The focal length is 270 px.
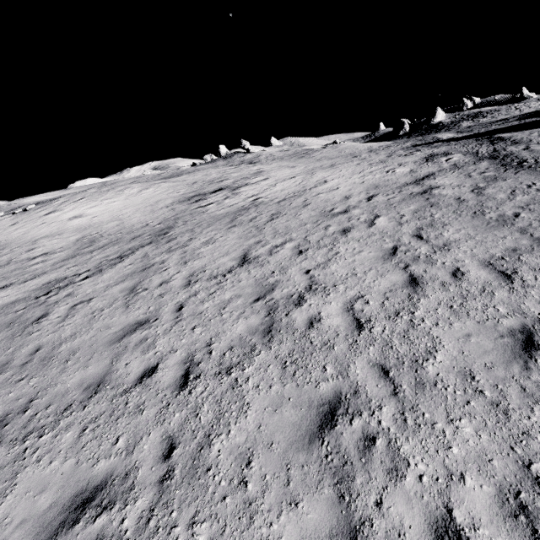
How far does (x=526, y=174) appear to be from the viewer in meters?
12.4

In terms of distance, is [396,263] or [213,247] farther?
[213,247]

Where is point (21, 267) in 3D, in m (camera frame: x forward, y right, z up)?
(13.41, -12.34, 0.15)

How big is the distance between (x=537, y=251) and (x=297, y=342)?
285 inches

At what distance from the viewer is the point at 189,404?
5.36 meters

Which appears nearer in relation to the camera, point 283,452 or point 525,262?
point 283,452

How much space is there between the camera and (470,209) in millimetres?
10375

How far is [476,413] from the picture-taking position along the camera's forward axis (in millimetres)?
4289

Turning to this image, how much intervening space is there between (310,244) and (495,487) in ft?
25.9

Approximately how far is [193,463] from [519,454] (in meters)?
4.80

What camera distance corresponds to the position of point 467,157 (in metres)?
17.0

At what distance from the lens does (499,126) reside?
2645 cm

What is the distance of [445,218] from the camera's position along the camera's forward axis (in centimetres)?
1017

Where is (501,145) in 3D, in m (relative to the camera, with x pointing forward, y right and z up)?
(18.03, 15.47, 8.31)

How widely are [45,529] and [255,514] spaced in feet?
10.4

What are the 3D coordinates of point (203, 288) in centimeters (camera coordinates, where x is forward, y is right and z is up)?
(893, -219, -63)

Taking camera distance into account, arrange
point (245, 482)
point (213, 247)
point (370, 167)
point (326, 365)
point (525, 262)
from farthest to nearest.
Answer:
point (370, 167), point (213, 247), point (525, 262), point (326, 365), point (245, 482)

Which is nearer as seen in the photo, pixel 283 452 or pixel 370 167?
pixel 283 452

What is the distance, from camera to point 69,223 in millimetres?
17562

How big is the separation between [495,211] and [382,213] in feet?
12.6

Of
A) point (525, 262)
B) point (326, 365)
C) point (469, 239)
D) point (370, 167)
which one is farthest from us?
point (370, 167)

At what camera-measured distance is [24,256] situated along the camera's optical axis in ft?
47.6

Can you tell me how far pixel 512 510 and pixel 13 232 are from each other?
2483 cm
